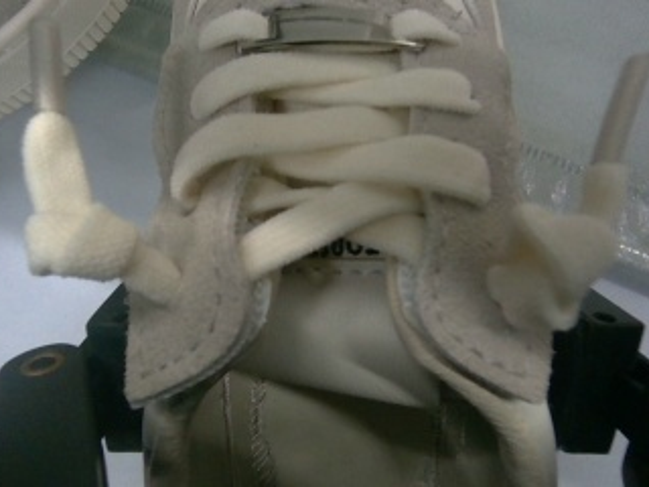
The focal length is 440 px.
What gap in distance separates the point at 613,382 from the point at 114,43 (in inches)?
6.96

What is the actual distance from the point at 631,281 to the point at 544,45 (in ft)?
0.267

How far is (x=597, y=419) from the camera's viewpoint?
0.073m

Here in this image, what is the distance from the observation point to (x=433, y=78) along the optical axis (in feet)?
0.187

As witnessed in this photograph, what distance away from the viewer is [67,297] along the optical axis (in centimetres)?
13.9

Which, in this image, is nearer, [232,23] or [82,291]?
[232,23]

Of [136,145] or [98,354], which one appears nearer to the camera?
[98,354]

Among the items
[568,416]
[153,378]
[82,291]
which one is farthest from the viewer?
[82,291]

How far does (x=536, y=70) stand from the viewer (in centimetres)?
14.9

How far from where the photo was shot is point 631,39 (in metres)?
0.150

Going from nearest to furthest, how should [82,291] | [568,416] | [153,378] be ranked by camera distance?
[153,378]
[568,416]
[82,291]

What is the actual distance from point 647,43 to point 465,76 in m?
0.133

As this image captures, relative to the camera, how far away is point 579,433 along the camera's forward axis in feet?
0.242

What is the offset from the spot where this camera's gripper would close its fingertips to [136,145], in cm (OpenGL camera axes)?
(-6.8, 4.1, -3.8)

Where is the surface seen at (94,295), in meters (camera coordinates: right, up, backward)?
(-0.075, -0.017, -0.139)

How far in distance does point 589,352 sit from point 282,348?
0.048 metres

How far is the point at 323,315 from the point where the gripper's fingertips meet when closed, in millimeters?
56

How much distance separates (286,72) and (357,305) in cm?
3.1

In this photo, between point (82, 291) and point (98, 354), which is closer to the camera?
point (98, 354)

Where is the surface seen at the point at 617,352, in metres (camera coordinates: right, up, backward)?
(0.045, -0.017, -0.070)

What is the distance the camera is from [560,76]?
0.488 feet

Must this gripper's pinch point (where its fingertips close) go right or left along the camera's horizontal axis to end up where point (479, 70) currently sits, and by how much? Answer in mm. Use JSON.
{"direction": "right", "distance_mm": 18}

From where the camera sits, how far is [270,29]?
0.058 meters

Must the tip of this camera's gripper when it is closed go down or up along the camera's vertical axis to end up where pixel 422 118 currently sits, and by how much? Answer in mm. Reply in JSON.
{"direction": "up", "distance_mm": 22}

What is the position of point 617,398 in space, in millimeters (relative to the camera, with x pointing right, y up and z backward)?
(46, -25, -72)

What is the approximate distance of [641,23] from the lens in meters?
0.150
